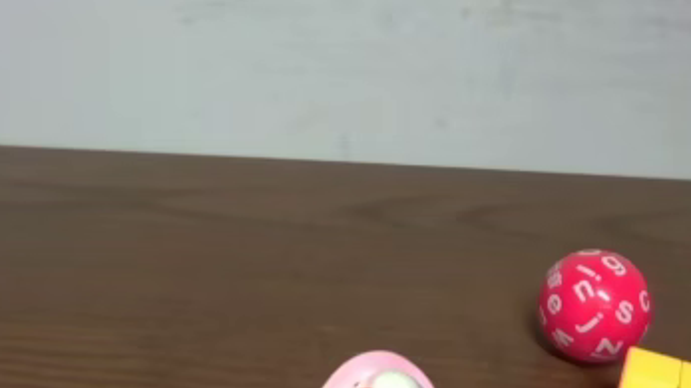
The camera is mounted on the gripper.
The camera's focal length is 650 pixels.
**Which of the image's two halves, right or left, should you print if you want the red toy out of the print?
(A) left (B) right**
(A)

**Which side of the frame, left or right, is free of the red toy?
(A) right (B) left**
(B)

